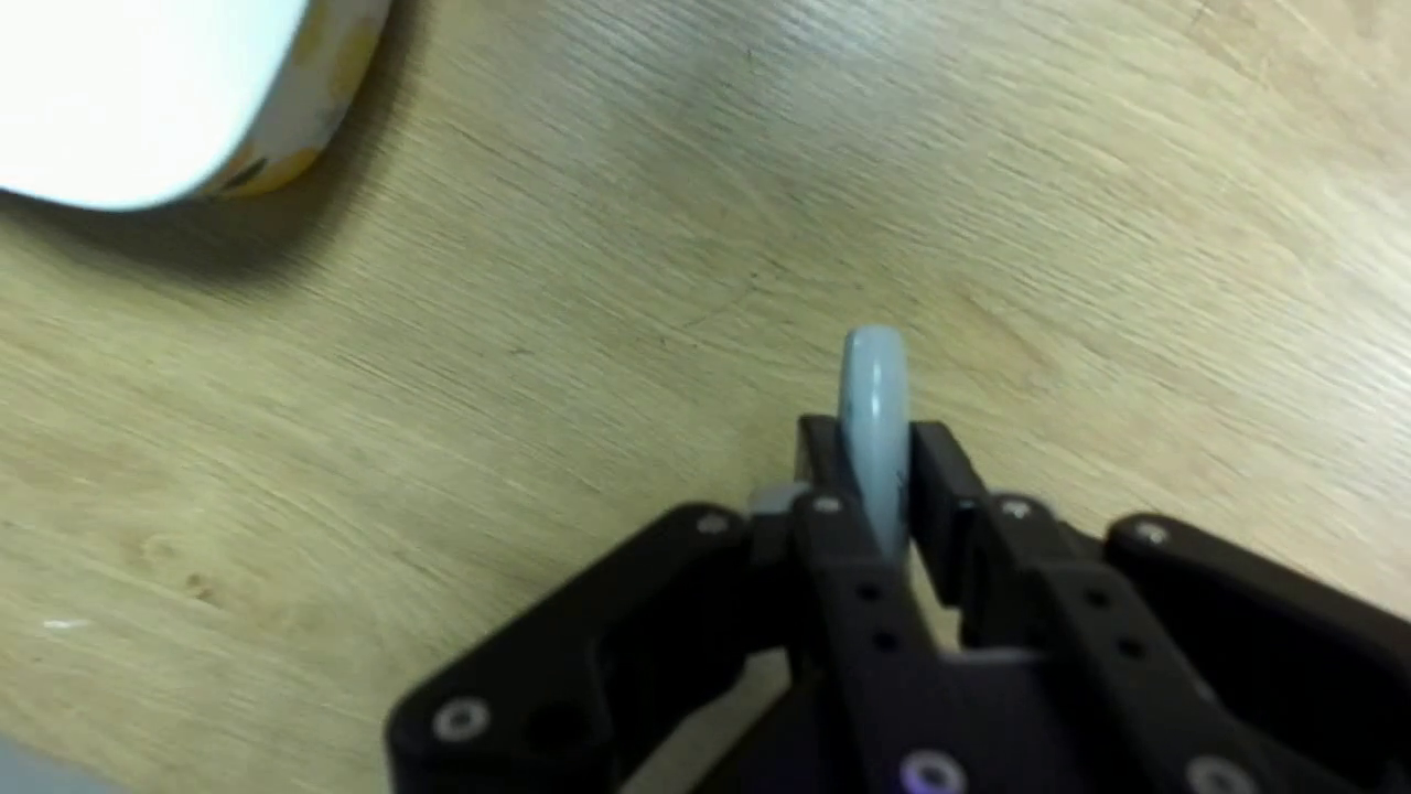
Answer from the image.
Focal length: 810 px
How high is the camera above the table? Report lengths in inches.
11.3 inches
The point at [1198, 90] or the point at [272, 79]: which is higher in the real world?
the point at [272, 79]
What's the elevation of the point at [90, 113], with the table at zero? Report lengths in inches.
2.5 inches
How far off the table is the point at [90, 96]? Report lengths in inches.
2.5 inches
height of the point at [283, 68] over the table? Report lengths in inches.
2.4 inches
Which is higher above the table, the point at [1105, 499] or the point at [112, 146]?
the point at [112, 146]
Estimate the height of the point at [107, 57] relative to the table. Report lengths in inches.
2.5 inches
